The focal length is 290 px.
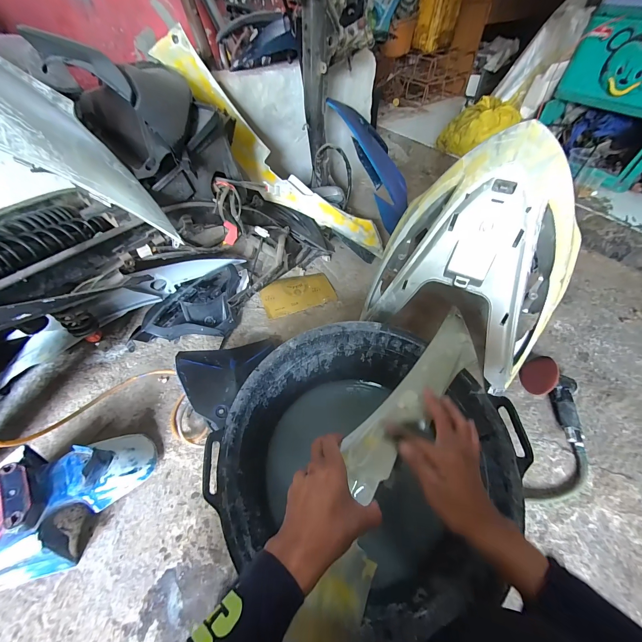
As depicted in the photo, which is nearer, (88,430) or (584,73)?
(88,430)

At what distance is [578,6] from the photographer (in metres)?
0.907

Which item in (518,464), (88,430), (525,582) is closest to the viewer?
(525,582)

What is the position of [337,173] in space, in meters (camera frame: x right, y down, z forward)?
(0.069, -0.621, 1.208)

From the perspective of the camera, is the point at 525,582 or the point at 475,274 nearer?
the point at 525,582

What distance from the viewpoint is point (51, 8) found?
987 millimetres

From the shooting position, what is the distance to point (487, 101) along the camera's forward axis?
1151 millimetres

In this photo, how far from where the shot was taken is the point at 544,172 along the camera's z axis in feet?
1.513

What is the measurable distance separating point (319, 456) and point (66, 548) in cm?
58.6

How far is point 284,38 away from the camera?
0.780m

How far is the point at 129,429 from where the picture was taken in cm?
68.6

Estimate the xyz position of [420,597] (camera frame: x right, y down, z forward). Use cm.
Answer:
(14.2, 39.6, 40.9)

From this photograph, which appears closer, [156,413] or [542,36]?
[156,413]

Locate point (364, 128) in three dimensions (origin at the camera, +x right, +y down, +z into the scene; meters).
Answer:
(0.129, -0.575, 0.854)

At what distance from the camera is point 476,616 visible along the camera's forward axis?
1.118 feet

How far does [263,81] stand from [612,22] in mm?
1071

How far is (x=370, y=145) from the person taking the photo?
86.1 centimetres

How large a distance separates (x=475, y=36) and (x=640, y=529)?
89.95 inches

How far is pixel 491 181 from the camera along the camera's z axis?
48.8 cm

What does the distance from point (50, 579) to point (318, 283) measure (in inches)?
34.30

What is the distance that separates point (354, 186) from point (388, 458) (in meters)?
1.189

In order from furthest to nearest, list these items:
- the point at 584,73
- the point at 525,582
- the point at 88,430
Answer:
the point at 584,73
the point at 88,430
the point at 525,582

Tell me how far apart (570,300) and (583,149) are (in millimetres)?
577
